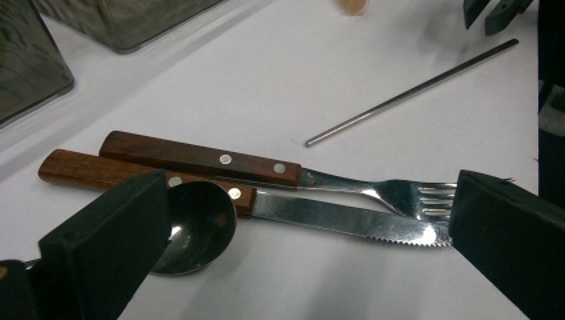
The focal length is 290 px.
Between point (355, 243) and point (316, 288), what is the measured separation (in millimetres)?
28

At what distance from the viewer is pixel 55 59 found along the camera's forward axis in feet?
0.518

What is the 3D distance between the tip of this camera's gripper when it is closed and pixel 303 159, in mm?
47

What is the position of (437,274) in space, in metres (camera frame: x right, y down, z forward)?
(0.070, 0.051, 0.128)

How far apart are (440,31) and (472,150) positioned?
14.8cm

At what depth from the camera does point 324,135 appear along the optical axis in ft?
0.560

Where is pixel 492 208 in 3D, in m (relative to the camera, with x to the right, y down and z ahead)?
(0.050, 0.012, 0.067)

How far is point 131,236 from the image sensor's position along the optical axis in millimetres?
69

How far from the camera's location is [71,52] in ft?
0.632

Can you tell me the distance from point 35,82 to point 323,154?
16.0 cm

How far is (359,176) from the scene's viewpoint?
0.156 metres

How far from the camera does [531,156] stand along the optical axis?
0.179m

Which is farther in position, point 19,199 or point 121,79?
point 121,79

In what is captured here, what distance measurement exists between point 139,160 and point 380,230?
0.388 feet

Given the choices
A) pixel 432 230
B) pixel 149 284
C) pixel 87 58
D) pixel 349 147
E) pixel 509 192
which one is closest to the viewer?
pixel 509 192

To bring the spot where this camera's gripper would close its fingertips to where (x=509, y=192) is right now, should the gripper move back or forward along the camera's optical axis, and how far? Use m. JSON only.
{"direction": "back", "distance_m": 0.046}

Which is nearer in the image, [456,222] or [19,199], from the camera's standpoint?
[456,222]

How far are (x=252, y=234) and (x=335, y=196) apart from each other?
0.046 m

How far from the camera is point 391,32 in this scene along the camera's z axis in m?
0.255

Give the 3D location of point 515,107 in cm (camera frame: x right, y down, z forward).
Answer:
(17.0, -3.8, 20.8)

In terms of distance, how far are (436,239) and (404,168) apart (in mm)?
43

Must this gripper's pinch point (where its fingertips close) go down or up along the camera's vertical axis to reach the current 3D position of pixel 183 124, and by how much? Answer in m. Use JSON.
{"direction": "up", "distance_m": 0.026}

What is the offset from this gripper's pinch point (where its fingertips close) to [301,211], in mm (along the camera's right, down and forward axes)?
(-1, 18, 22)

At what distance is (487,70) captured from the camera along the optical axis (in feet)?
0.771

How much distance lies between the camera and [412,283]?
124mm

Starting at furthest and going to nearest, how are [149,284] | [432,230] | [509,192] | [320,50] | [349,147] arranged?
[320,50]
[349,147]
[432,230]
[149,284]
[509,192]

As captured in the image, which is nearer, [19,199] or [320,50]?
[19,199]
